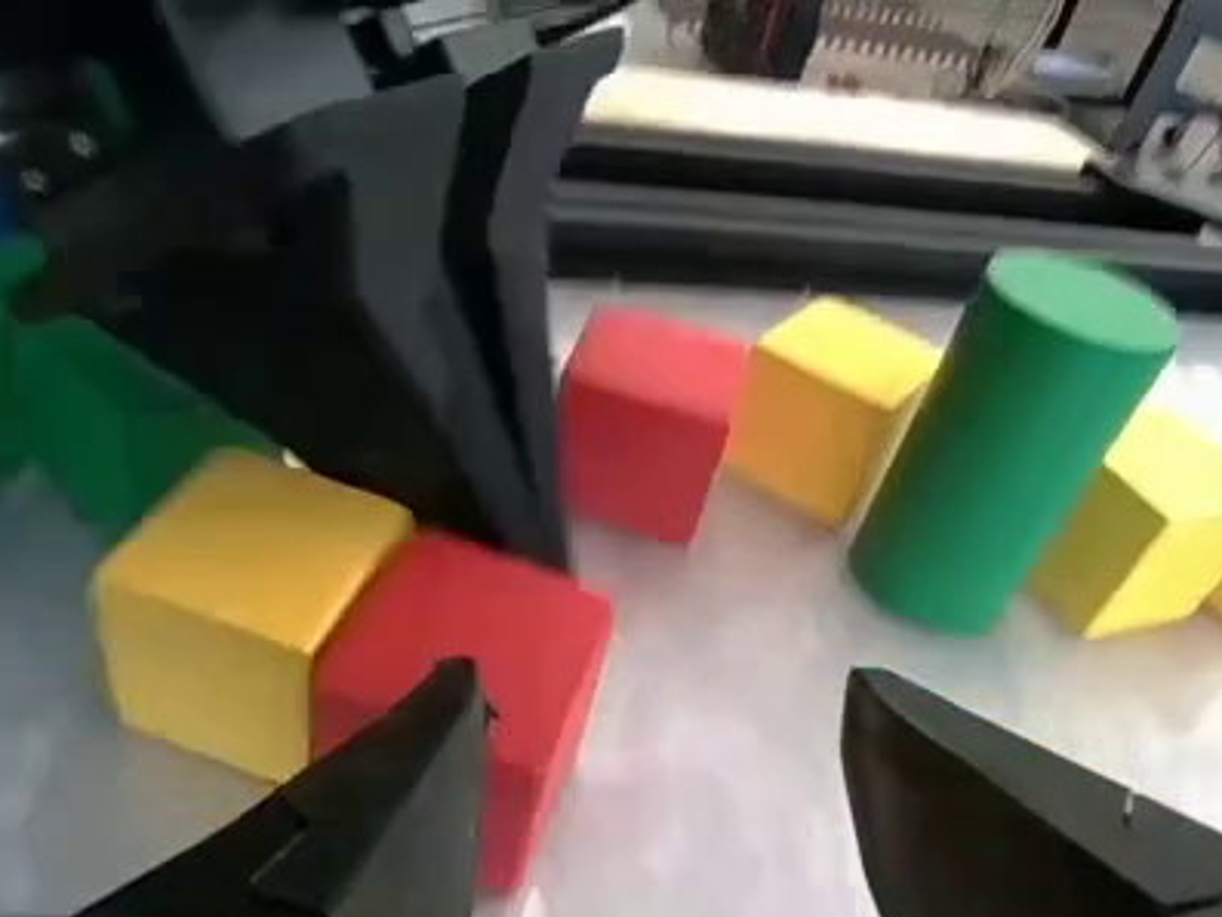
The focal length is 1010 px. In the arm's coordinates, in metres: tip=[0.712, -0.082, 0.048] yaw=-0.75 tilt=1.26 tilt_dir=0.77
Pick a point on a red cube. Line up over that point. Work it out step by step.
Red cube: pixel (506, 620)
Going straight down, the gripper lands at: (598, 898)
Offset right in the image ≈ -0.016 m
Offset up in the image ≈ 0.020 m
Image right, in the arm's axes = (cos(yaw), sin(yaw)) = (cos(-0.75), sin(-0.75)) = (0.732, -0.682)
Image up, in the arm's axes = (-sin(yaw), cos(yaw)) = (0.682, 0.732)
Move = offset right × image right + offset up × image up = -0.016 × (0.732, -0.682) + 0.020 × (0.682, 0.732) = (0.002, 0.026) m
Target = tip + move = (0.712, -0.082) + (0.002, 0.026) = (0.714, -0.056) m
Distance to move = √(0.002² + 0.026²) = 0.026 m
Lined up already (within 0.02 m)? 0.026 ≥ 0.02, so no
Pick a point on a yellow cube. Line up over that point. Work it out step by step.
Yellow cube: pixel (241, 601)
Going straight down, the gripper lands at: (598, 898)
Offset right in the image ≈ -0.048 m
Offset up in the image ≈ 0.017 m
Image right, in the arm's axes = (cos(yaw), sin(yaw)) = (cos(-0.75), sin(-0.75)) = (0.732, -0.682)
Image up, in the arm's axes = (-sin(yaw), cos(yaw)) = (0.682, 0.732)
Move = offset right × image right + offset up × image up = -0.048 × (0.732, -0.682) + 0.017 × (0.682, 0.732) = (-0.024, 0.045) m
Target = tip + move = (0.712, -0.082) + (-0.024, 0.045) = (0.688, -0.037) m
Distance to move = √((-0.024)² + 0.045²) = 0.051 m
Lined up already (within 0.02 m)? 0.051 ≥ 0.02, so no
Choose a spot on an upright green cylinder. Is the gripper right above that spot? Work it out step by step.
Upright green cylinder: pixel (1008, 432)
Going straight down, the gripper lands at: (598, 898)
Offset right in the image ≈ 0.061 m
Offset up in the image ≈ 0.064 m
Image right, in the arm's axes = (cos(yaw), sin(yaw)) = (cos(-0.75), sin(-0.75)) = (0.732, -0.682)
Image up, in the arm's axes = (-sin(yaw), cos(yaw)) = (0.682, 0.732)
Move = offset right × image right + offset up × image up = 0.061 × (0.732, -0.682) + 0.064 × (0.682, 0.732) = (0.088, 0.005) m
Target = tip + move = (0.712, -0.082) + (0.088, 0.005) = (0.800, -0.077) m
Distance to move = √(0.088² + 0.005²) = 0.088 m
Lined up (within 0.02 m)? 0.088 ≥ 0.02, so no
